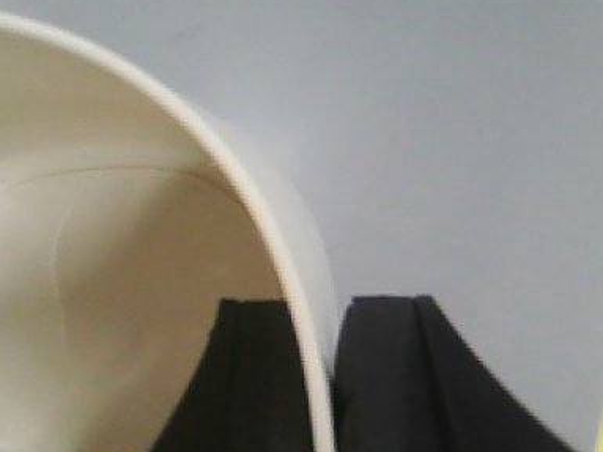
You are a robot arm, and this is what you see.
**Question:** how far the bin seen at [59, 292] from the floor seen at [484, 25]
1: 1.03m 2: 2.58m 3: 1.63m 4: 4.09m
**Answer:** 3

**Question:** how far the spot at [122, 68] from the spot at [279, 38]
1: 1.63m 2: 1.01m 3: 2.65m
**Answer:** 1

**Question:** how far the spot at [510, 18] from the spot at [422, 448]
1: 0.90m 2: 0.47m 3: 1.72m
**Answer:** 3

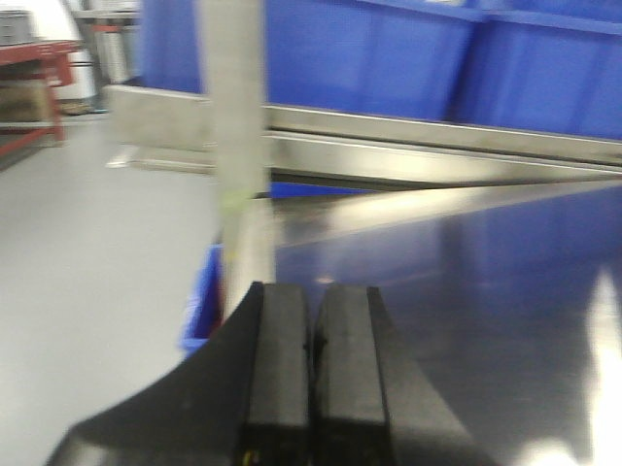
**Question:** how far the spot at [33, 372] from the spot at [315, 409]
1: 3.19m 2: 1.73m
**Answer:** 2

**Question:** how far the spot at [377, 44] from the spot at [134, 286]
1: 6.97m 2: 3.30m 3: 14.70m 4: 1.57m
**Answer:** 4

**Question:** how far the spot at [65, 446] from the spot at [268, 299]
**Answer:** 0.06m

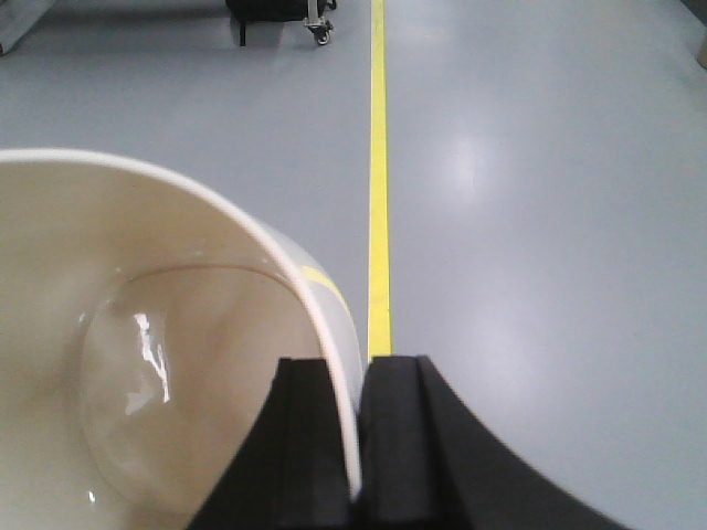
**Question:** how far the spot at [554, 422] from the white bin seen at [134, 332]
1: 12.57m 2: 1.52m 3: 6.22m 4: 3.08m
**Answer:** 2

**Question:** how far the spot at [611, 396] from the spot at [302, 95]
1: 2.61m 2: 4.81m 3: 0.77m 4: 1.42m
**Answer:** 4

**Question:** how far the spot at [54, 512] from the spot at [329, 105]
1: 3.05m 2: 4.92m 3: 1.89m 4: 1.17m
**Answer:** 3

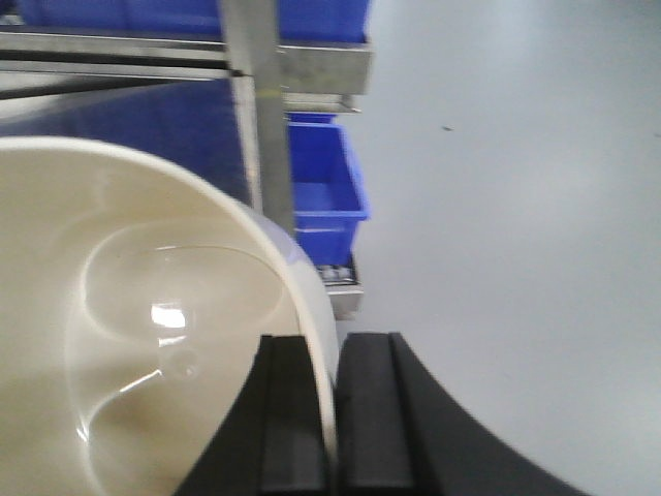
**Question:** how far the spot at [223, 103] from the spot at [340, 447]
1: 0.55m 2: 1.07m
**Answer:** 1

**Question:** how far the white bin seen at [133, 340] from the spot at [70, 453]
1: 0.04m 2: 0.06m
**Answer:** 1

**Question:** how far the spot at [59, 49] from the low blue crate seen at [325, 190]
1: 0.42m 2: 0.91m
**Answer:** 2

